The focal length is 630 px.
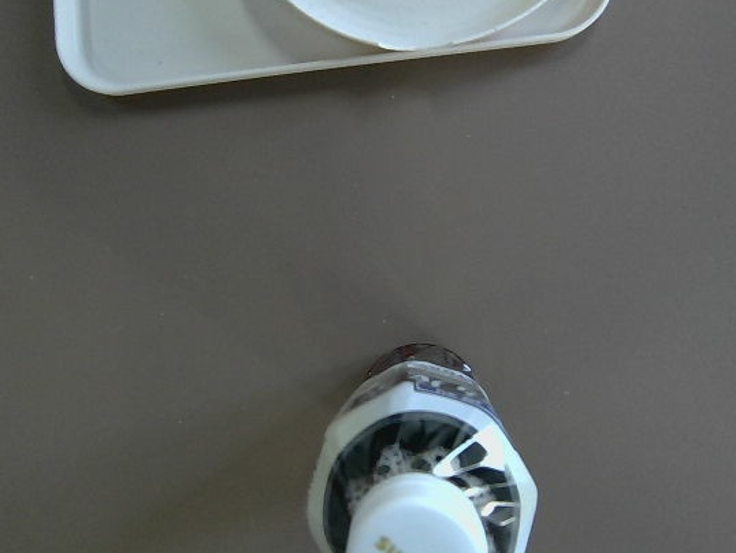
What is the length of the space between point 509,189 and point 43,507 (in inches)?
12.33

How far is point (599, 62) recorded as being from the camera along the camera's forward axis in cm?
33.7

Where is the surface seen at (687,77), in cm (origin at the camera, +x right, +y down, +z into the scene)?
(16.8, -10.5, 33.3)

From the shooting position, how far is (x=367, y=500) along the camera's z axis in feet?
0.455

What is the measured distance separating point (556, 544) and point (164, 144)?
0.992ft

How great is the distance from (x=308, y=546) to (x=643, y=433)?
0.186m

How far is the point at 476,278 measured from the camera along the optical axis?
1.111 ft

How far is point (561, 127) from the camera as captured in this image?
337mm

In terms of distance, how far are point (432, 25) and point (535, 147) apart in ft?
0.282

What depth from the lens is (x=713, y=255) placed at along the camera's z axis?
32.8 centimetres

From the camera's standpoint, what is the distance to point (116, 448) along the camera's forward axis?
35.3cm

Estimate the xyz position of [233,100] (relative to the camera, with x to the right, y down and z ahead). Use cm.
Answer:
(-7.6, -9.9, 35.5)

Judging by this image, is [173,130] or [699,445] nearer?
[699,445]

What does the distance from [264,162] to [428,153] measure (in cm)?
9.1

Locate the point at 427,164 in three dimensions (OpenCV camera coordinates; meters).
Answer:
(0.032, -0.061, 0.343)

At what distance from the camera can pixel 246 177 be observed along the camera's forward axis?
0.352 metres

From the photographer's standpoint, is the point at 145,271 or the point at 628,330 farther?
the point at 145,271

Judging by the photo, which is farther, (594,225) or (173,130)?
(173,130)

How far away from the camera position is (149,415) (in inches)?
13.84

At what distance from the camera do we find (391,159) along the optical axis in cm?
34.5

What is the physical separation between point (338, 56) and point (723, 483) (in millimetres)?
301
